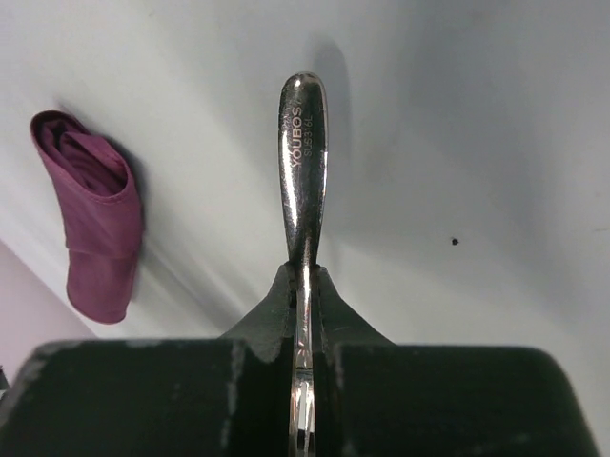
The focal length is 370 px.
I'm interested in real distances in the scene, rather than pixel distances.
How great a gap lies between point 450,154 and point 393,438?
0.103 metres

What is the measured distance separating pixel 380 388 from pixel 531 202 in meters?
0.102

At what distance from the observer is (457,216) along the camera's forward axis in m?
0.128

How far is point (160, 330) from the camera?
445 millimetres

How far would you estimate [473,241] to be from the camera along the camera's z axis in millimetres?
130

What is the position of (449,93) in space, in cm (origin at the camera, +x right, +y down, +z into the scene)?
(4.0, -3.9, 10.5)

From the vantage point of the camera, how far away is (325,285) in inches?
4.69

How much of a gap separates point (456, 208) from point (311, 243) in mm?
51

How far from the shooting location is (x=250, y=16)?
0.126 metres

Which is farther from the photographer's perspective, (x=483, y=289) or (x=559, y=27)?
(x=483, y=289)

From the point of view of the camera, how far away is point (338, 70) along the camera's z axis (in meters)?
0.120

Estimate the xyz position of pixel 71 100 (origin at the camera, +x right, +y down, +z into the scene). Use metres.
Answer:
(-0.148, -0.081, 0.229)

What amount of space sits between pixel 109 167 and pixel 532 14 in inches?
8.29

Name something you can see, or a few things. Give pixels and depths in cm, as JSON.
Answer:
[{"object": "silver utensil", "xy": [303, 143], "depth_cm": 11.2}]

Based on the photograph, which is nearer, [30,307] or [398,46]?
[398,46]

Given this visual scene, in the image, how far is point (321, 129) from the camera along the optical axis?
0.111 meters

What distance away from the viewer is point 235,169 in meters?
0.180

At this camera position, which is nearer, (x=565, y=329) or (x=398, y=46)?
(x=398, y=46)
